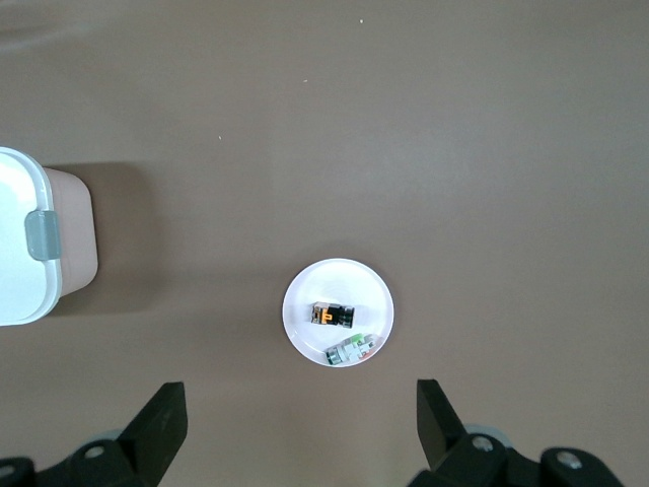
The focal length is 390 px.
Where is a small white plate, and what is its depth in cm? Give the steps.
Pixel: (341, 281)
Opposite edges: (284, 322), (391, 299)
Size in the image = sqrt((391 - 284)**2 + (322 - 299)**2) = 109 px
Physical size ~ 18.3 cm
Distance from the camera = focal length * physical size / size in the image = 390 * 18.3 / 109 = 65.5 cm
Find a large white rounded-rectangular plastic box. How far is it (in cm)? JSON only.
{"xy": [48, 246], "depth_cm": 51.1}
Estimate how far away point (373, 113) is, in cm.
63.4
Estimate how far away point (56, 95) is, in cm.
64.7
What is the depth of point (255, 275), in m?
0.67
